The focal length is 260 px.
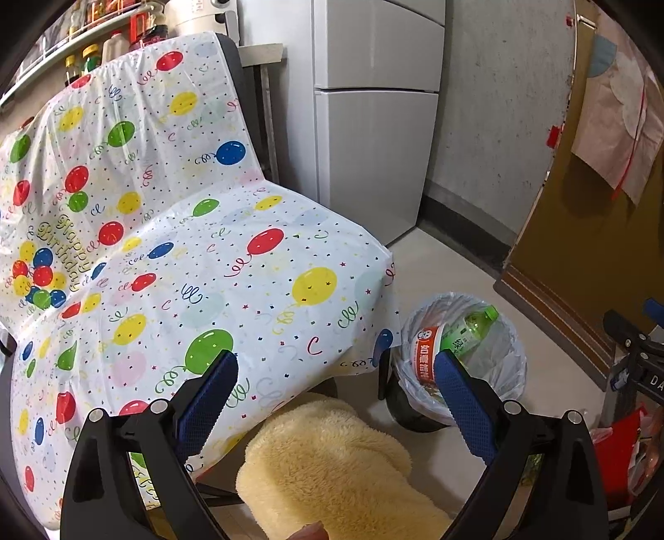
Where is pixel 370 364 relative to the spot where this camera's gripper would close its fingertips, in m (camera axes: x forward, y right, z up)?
(0.154, 0.043, -0.060)

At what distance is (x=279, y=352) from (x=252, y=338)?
29 millimetres

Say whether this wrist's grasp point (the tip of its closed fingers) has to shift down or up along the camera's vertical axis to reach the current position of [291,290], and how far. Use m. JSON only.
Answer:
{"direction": "up", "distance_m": 0.027}

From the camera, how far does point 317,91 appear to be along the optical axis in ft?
1.427

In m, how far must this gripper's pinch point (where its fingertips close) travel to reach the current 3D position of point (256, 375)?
0.105

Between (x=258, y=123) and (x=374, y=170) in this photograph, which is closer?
(x=258, y=123)

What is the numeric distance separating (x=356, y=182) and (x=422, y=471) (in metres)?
0.766

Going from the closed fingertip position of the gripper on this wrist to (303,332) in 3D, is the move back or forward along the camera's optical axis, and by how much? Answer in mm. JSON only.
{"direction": "forward", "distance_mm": 96}

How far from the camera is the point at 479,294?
840mm

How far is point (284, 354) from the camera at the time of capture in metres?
0.214

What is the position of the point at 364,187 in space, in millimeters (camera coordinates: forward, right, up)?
(684, 85, 267)

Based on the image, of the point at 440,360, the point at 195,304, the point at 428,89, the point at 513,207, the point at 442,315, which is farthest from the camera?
the point at 513,207

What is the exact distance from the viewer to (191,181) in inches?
14.92

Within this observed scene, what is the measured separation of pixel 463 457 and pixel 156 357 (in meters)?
0.696

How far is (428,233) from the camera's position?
3.505 feet

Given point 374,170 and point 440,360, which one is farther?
point 374,170

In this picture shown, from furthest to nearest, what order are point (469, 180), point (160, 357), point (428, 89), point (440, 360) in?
point (469, 180) → point (428, 89) → point (160, 357) → point (440, 360)

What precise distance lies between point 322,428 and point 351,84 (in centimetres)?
60.7

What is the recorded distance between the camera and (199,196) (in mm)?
403

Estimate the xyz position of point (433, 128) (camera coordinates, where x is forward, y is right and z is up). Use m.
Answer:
(0.726, 0.345, 0.539)

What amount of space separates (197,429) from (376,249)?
0.827 feet

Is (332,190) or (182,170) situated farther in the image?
(332,190)

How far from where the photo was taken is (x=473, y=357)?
1.766 feet

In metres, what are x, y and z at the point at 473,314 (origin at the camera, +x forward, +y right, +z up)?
(0.491, 0.300, -0.068)

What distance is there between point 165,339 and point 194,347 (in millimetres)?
39

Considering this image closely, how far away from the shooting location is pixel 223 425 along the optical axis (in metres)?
0.177

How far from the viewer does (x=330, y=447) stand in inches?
6.30
